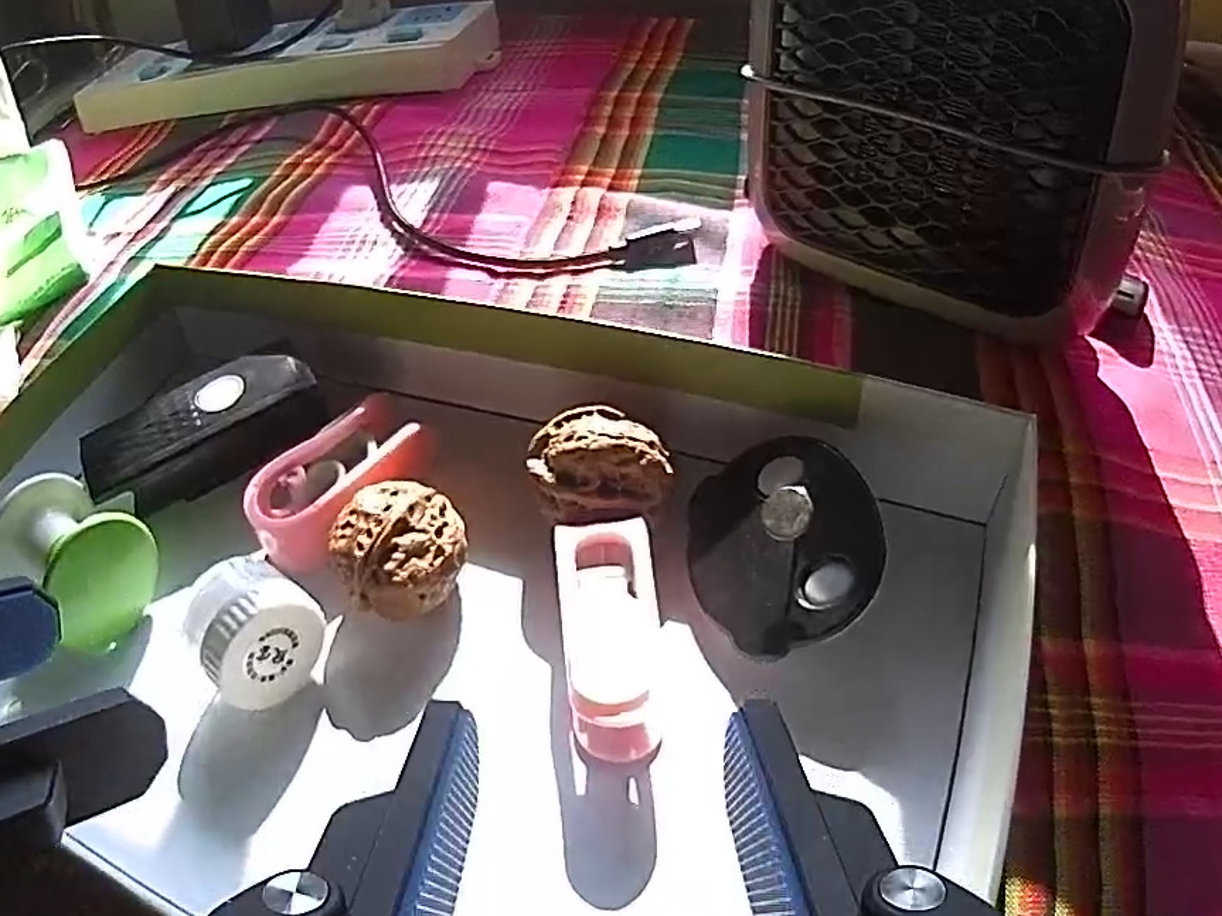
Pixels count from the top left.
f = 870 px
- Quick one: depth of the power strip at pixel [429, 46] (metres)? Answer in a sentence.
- In this image, the depth of the power strip at pixel [429, 46] is roughly 0.367 m.
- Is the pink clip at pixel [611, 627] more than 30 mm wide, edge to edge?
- no
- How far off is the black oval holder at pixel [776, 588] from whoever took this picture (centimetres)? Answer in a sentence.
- The black oval holder at pixel [776, 588] is at a depth of 16.5 cm.
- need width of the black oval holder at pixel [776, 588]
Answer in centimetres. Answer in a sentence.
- The black oval holder at pixel [776, 588] is approximately 4.1 cm in width.
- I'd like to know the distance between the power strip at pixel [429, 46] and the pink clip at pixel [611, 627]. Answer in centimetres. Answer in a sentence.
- The estimated distance from the pink clip at pixel [611, 627] to the power strip at pixel [429, 46] is 33.0 cm.
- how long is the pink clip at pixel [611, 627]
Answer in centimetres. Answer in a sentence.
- The length of the pink clip at pixel [611, 627] is about 4.6 cm.
